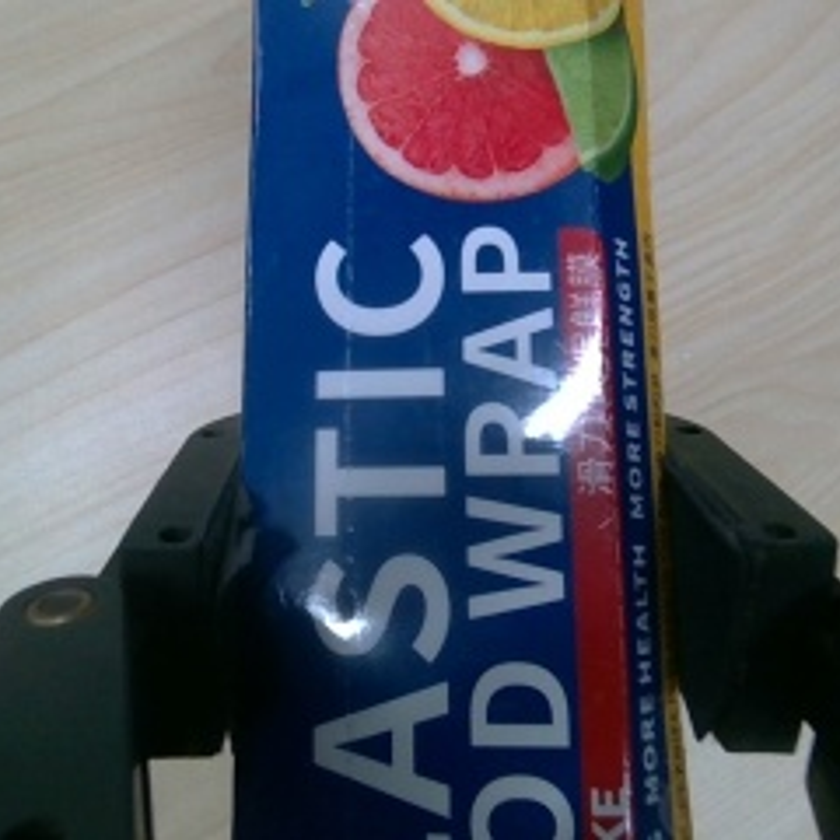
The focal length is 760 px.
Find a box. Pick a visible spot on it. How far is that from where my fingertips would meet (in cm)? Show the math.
Where the fingertips would meet: at (436, 470), depth ≈ 11.4 cm
Box: at (456, 705), depth ≈ 7.7 cm
Ahead = object depth - fingertip depth = 7.7 - 11.4 = -3.7 cm
Right of the fingertips ≈ -0.1 cm
Down from the fingertips ≈ 2.1 cm
Straight-line distance = sqrt(ahead^2 + right^2 + down^2) = sqrt((-3.7)^2 + (-0.1)^2 + 2.1^2) = 4.3 cm
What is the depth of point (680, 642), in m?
0.082
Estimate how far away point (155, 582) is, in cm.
7.1
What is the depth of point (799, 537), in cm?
6.9
